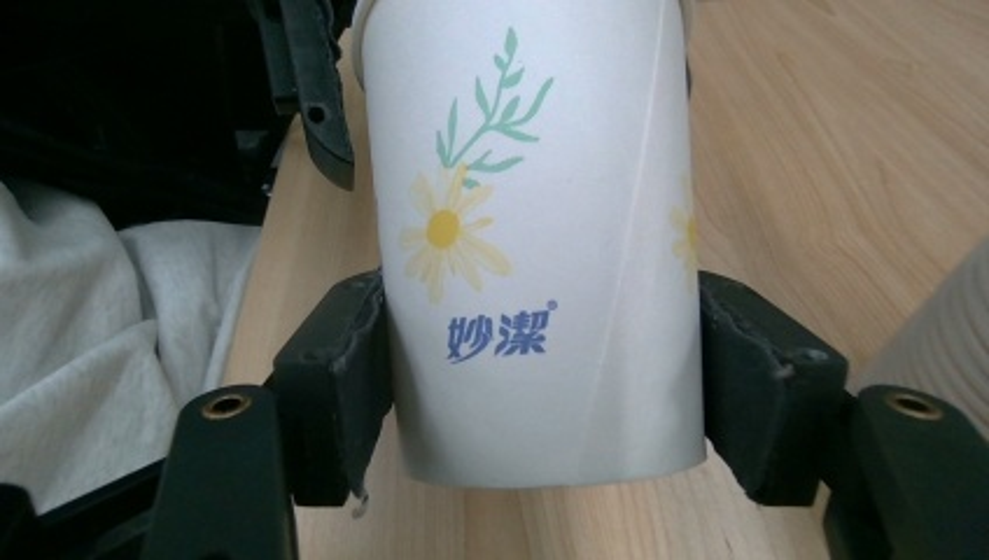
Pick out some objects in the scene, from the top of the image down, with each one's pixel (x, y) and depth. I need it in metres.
light gray cloth: [106, 334]; 0.256 m
gray ribbed cup: [941, 351]; 0.135 m

